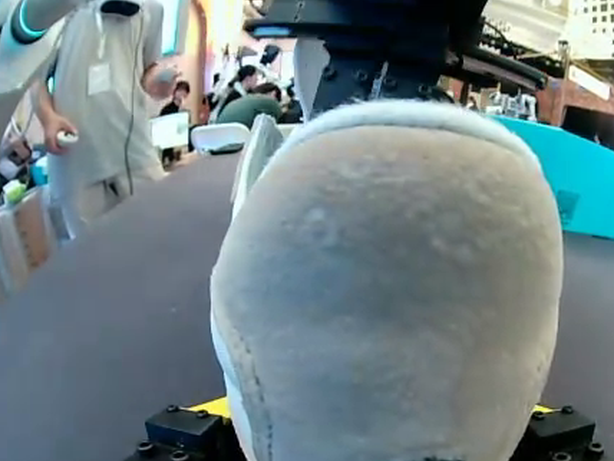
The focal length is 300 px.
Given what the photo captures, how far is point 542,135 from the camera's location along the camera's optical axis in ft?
0.994

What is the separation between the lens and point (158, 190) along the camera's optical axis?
0.501m

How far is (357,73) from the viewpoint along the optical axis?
0.112 m

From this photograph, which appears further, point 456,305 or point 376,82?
point 376,82

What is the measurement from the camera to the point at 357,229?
48mm

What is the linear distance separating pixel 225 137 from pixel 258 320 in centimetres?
175.1

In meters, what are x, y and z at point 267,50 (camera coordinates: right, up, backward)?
(-0.520, 1.945, -2.856)

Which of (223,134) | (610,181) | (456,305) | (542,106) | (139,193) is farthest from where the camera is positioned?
(542,106)

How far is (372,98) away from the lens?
0.115 metres

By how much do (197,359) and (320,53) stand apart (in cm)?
17.0

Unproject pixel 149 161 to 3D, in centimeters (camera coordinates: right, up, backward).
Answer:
(-47.9, 22.2, -81.3)

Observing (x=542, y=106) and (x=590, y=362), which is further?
(x=542, y=106)

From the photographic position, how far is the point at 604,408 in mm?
82

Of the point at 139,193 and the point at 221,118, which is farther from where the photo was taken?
the point at 221,118

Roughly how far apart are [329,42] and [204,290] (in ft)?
0.591

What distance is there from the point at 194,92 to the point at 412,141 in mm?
4703

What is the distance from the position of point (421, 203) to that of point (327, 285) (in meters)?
0.020

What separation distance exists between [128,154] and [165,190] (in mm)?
421

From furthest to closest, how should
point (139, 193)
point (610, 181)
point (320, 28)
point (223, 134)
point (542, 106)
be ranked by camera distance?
point (542, 106) > point (223, 134) > point (139, 193) > point (610, 181) > point (320, 28)

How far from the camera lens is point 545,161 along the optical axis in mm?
300

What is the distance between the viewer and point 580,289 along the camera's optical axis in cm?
18.9

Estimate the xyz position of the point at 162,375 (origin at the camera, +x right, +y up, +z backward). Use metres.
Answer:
(-0.085, -0.074, -0.141)

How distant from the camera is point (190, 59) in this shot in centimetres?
363.2
